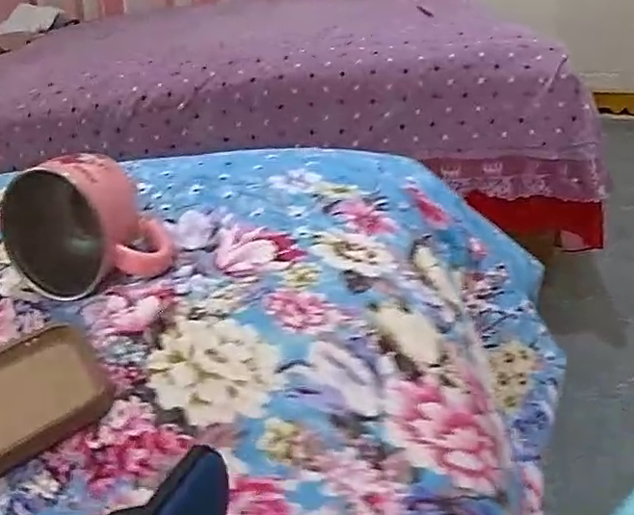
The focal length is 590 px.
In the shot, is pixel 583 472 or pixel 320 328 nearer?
pixel 320 328

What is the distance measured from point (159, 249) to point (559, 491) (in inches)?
25.47

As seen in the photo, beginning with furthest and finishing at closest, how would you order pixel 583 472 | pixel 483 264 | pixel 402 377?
pixel 583 472 → pixel 483 264 → pixel 402 377

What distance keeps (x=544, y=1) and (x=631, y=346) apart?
1.67m

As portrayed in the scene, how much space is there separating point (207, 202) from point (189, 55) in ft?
2.62

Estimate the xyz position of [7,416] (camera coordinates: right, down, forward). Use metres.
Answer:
(-0.146, 0.069, 0.239)

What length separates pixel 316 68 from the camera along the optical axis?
3.150 feet

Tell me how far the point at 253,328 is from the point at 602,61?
2411mm

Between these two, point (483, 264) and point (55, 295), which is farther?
point (483, 264)

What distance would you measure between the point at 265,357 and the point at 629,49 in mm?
2477

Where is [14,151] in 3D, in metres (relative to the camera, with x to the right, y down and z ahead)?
(-0.589, -0.198, 1.021)

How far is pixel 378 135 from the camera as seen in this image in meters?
0.98

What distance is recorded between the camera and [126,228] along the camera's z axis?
33.4cm

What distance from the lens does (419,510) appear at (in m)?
0.18

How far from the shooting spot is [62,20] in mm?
2662

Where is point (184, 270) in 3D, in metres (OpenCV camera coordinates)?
(-0.077, 0.007, 0.336)

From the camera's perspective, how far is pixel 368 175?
0.41 m

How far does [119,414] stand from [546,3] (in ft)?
7.72

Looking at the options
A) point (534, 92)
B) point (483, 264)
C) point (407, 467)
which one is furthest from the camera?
point (534, 92)

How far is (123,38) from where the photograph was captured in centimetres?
158.4

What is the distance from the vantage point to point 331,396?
226mm

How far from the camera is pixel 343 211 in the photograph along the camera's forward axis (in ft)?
1.19

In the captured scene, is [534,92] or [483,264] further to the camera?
[534,92]
